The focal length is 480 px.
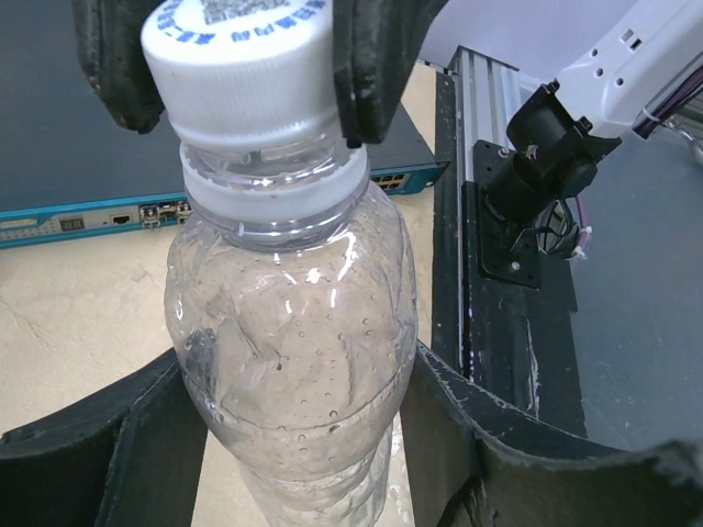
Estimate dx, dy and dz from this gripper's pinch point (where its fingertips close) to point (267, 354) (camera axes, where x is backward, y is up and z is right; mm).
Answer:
(61, 8, -2)

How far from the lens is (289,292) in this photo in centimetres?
8.3

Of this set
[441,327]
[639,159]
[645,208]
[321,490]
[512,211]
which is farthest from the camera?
[639,159]

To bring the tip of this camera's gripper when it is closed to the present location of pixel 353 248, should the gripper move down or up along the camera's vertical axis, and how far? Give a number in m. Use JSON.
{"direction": "up", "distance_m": 0.028}

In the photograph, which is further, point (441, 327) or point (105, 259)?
point (441, 327)

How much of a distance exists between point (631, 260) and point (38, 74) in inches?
25.38

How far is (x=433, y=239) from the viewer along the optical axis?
0.50 m

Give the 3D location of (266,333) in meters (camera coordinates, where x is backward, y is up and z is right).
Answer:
(-0.085, -0.013, -0.015)

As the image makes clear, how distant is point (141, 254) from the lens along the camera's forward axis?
0.38 m

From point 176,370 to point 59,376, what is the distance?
27.1 cm

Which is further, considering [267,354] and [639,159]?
[639,159]

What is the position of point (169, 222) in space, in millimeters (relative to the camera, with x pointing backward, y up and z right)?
(-398, 35, -156)

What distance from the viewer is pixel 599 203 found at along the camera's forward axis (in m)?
0.61

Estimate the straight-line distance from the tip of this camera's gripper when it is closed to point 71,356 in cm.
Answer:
26.2

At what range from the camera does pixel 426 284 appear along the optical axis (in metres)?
0.47

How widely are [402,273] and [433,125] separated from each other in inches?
21.34

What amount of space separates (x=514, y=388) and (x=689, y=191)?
481mm

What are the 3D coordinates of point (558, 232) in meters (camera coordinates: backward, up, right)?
(-0.532, 0.034, 0.228)

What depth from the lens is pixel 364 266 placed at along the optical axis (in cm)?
8.8

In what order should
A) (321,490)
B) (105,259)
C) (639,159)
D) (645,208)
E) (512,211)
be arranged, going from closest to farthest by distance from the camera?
(321,490), (105,259), (512,211), (645,208), (639,159)

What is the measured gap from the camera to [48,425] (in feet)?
0.25

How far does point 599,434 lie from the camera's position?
43.1cm

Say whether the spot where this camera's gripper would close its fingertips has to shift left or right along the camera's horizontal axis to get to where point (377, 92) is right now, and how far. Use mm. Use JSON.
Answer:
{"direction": "right", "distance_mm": 17}

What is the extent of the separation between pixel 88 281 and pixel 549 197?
0.43m

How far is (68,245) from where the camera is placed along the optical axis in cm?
36.8

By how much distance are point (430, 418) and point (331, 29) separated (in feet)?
0.24
